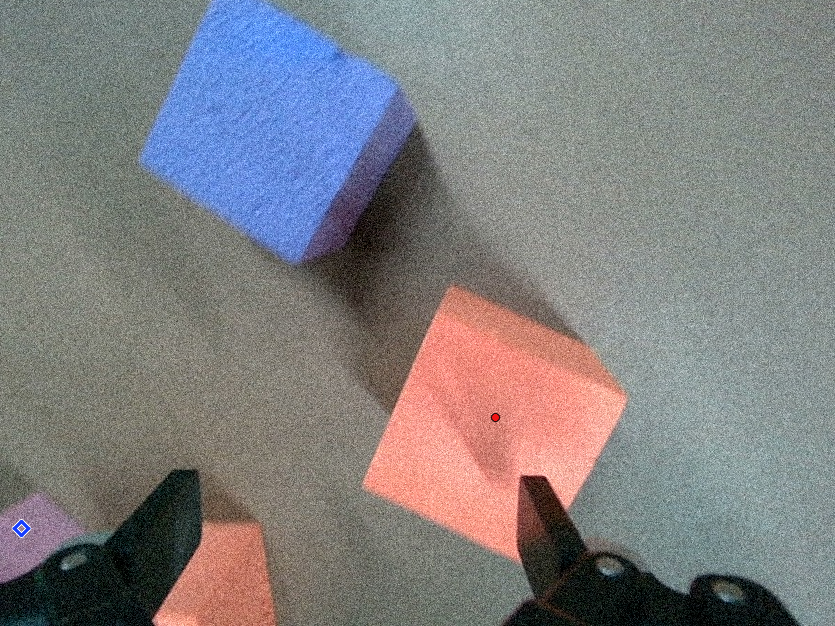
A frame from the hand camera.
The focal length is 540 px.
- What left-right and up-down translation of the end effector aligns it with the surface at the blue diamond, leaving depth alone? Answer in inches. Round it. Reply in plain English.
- To center the surface at the blue diamond on the tool axis, the gripper moves 6 inches left and 2 inches down.
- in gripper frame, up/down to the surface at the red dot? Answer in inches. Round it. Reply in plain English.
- Seen from the wrist camera, the surface at the red dot sits off the gripper axis vertically, at 1 inch up.
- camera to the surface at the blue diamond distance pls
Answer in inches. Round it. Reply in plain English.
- The depth of the surface at the blue diamond is 10 inches.
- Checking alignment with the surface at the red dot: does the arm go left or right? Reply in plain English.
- Compared with the jaws, the surface at the red dot is off to the right.
